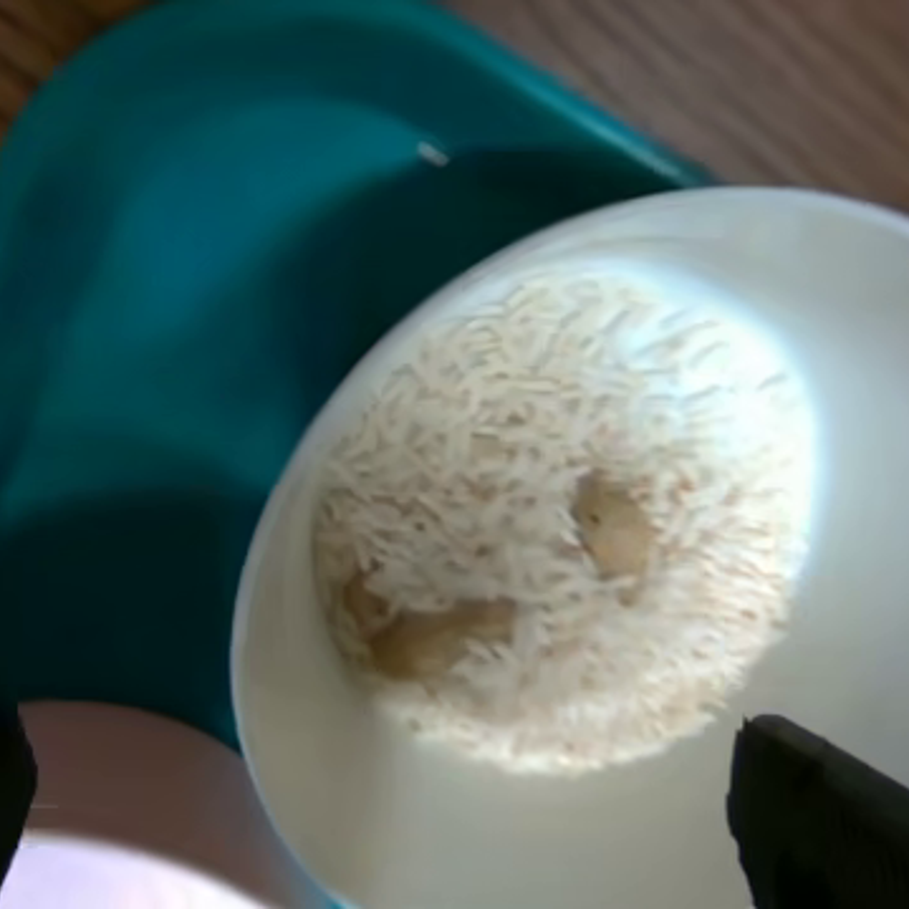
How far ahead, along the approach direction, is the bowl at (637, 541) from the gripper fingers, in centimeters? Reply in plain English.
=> The axial distance from the jaws to the bowl at (637, 541) is 5.2 centimeters.
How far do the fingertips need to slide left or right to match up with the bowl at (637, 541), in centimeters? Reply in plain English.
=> Centering the tool tip on the bowl at (637, 541) calls for a sideways translation of 4.5 centimeters to the right.
